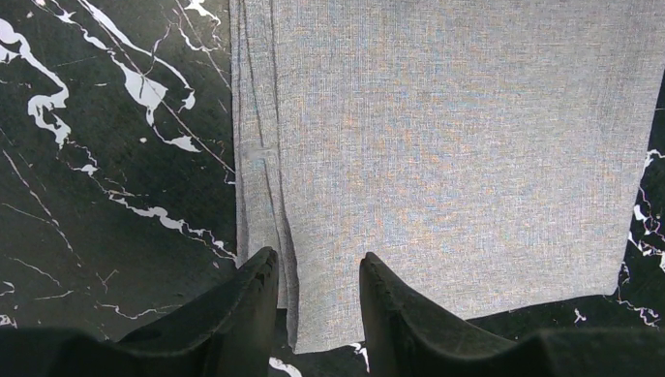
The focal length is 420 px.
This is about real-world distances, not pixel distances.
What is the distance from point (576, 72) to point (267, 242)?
0.669ft

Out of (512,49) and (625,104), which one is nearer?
(512,49)

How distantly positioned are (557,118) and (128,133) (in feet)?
0.780

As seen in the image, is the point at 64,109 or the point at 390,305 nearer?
the point at 390,305

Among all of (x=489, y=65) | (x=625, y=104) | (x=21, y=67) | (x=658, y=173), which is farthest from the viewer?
(x=658, y=173)

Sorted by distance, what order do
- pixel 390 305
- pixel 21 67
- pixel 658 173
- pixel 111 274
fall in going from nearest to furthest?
pixel 390 305
pixel 21 67
pixel 111 274
pixel 658 173

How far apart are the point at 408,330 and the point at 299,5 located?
170 mm

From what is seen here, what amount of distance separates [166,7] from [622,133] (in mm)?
272

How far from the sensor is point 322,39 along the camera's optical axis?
206 millimetres

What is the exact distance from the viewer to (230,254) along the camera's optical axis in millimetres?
223

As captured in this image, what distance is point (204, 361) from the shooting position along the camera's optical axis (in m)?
0.060

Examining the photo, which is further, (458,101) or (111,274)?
(458,101)

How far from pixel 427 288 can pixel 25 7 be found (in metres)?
0.239

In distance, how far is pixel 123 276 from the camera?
0.210 meters

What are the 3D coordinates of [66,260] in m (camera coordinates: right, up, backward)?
(-0.131, -0.035, -0.200)

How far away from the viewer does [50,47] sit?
178 millimetres

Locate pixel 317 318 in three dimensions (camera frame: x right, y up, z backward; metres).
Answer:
(-0.009, -0.074, -0.237)

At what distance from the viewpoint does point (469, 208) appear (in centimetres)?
25.2

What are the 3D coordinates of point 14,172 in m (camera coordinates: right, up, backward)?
(-0.144, 0.007, -0.185)

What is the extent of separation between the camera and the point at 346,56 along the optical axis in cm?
21.1

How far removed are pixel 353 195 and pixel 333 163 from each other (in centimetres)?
2.2

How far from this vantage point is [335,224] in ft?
0.757

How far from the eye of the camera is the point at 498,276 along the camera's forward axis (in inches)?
10.17
